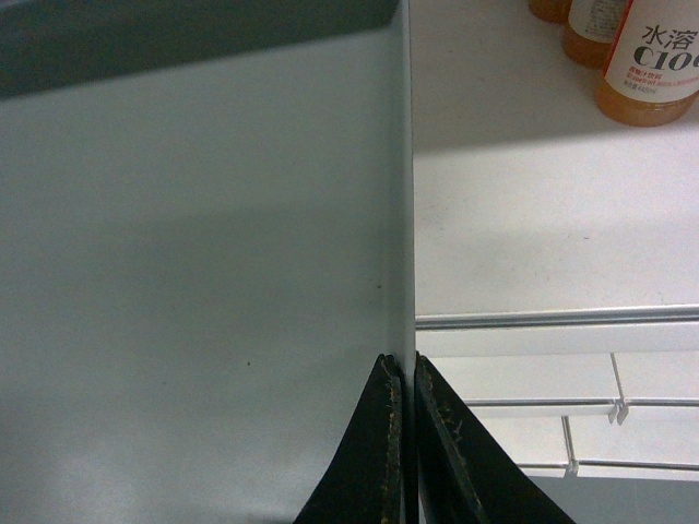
[INFO] nearer to lens (the white shelf at (524, 197) / the tray at (198, 274)): tray
[INFO] viewer distance to point (60, 131) (m): 0.166
[INFO] estimated depth of point (350, 84) (m): 0.140
[INFO] dist the white shelf at (524, 197) to point (363, 81) (m): 0.189
[INFO] depth to point (8, 451) (m): 0.126
